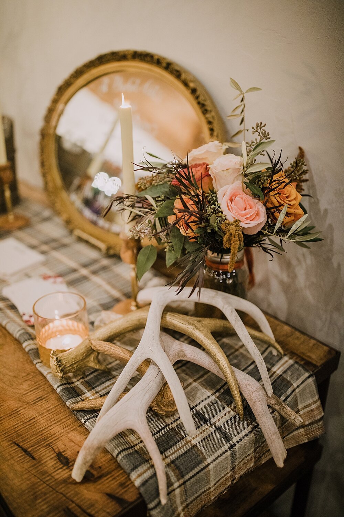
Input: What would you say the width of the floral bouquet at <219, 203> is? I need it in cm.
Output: 32.0 centimeters
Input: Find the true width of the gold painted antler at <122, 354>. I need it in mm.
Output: 187 millimeters
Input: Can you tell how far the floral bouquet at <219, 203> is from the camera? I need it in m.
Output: 0.925 meters
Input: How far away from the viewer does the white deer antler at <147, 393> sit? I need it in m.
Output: 0.905 meters
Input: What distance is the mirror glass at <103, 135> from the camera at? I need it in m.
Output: 1.396 meters
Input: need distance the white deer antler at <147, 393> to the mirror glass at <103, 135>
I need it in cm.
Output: 73.4 centimeters
